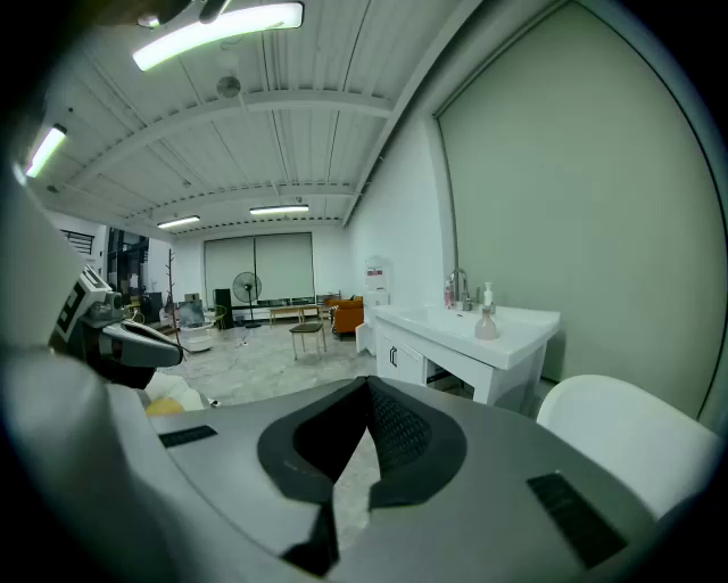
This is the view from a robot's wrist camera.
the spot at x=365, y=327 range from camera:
2.40 meters
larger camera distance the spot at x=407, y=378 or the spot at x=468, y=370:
The spot at x=407, y=378
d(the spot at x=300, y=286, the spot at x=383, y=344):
4.26 meters
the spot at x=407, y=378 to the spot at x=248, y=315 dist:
4.88 meters
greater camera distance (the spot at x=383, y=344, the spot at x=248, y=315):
The spot at x=248, y=315
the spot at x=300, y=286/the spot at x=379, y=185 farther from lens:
The spot at x=300, y=286
